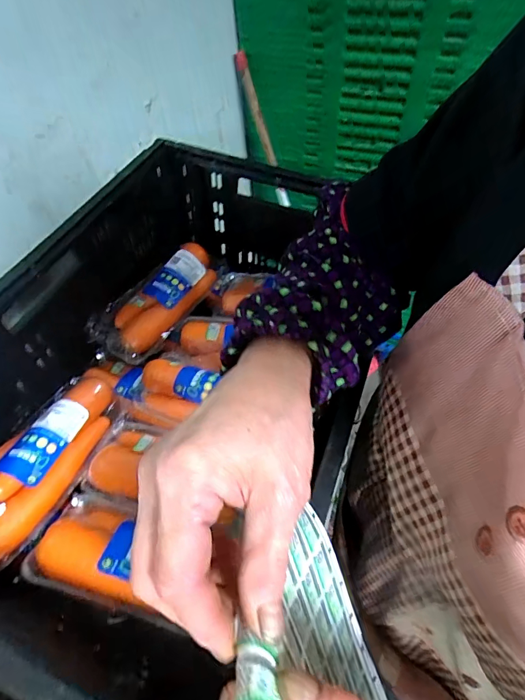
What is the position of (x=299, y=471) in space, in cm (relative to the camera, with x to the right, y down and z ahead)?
(1.6, 5.3, 17.2)

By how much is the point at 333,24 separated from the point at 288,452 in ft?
3.027

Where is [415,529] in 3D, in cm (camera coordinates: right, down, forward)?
(10.5, 12.3, 27.0)

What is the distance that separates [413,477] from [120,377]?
16.79 inches

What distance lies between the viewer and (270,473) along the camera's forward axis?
166 millimetres

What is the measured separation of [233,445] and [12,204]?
1.606 feet

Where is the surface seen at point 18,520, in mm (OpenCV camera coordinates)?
(-246, 172, 396)

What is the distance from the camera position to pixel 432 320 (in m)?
0.246

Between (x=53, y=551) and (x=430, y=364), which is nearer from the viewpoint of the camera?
(x=430, y=364)

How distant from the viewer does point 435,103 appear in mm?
808

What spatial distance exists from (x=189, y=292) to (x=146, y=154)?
20.9 cm

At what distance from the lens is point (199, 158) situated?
578 millimetres

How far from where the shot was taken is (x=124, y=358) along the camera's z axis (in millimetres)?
565

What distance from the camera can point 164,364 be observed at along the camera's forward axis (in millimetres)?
502

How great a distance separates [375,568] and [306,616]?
155mm

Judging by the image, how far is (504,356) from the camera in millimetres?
205

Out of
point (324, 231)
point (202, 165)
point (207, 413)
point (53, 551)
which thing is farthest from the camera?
point (202, 165)

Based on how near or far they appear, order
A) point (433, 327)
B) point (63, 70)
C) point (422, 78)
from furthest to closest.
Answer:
1. point (422, 78)
2. point (63, 70)
3. point (433, 327)

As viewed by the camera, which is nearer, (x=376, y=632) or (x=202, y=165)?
(x=376, y=632)

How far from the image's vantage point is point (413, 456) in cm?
26.1

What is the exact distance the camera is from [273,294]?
23.2 centimetres

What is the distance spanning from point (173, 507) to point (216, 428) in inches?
1.34

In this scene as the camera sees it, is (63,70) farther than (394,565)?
Yes
